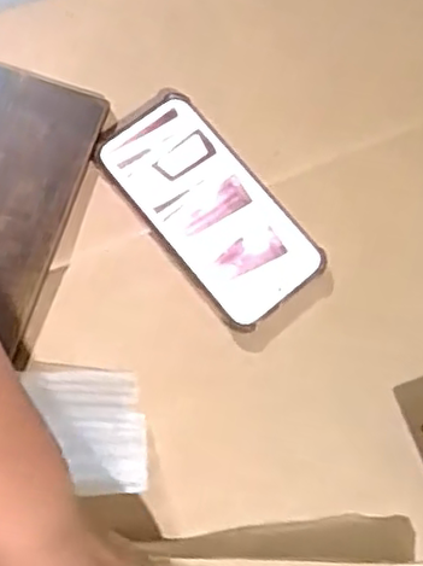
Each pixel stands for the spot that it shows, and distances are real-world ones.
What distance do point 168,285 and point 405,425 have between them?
0.17m

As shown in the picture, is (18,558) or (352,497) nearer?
(18,558)

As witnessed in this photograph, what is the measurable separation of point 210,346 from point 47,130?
0.18 metres

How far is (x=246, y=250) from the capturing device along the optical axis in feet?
1.60

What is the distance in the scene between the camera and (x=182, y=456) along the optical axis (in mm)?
474

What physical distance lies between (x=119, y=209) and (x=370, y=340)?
187mm

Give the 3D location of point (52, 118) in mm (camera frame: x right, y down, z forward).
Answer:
(-108, -111, 497)

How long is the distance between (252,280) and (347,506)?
5.84 inches

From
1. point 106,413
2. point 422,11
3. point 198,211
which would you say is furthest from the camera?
point 422,11

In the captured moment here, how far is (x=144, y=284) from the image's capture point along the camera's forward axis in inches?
19.24

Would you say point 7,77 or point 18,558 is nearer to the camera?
point 18,558

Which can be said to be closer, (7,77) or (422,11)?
(7,77)

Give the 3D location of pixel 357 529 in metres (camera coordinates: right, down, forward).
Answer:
(0.087, 0.146, 0.464)

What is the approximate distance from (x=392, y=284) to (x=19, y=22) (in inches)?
12.80

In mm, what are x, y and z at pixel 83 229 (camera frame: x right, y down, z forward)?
(-84, -35, 492)

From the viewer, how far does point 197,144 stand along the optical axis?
0.51 meters

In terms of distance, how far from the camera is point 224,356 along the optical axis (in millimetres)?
486

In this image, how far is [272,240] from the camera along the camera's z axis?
49.2cm

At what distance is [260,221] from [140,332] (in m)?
0.11

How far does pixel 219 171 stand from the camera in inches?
19.69

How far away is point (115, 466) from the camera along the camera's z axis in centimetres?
42.6

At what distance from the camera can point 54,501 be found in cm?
31.1

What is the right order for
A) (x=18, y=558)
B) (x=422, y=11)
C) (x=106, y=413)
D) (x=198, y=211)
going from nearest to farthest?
(x=18, y=558), (x=106, y=413), (x=198, y=211), (x=422, y=11)
